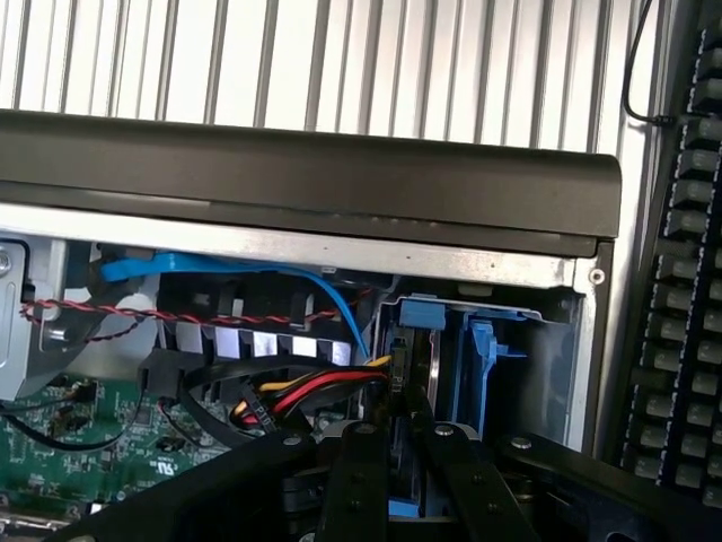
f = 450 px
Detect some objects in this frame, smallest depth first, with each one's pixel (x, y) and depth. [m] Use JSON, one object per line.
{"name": "blue drive bracket", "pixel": [417, 313], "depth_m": 0.161}
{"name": "blue drive bracket", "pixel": [487, 352], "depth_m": 0.177}
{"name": "blue drive bracket", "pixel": [485, 313], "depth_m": 0.185}
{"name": "black cable", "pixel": [23, 428], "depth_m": 0.301}
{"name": "black cable", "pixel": [657, 120], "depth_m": 0.302}
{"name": "green circuit board", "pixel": [34, 478], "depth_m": 0.328}

